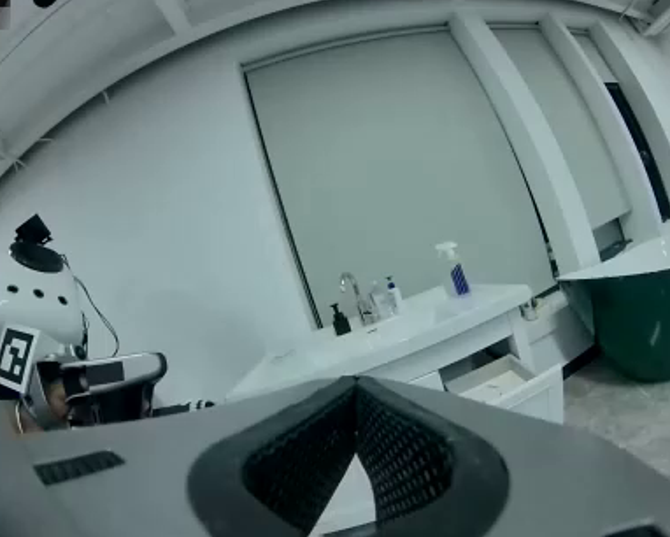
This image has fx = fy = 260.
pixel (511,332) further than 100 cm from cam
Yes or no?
No
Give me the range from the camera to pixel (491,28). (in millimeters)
1393 mm
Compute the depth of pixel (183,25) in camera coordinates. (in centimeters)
108.2 cm
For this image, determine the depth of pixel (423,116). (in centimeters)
142.0 cm
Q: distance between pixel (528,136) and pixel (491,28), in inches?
43.4 in
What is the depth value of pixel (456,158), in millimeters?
1412 mm
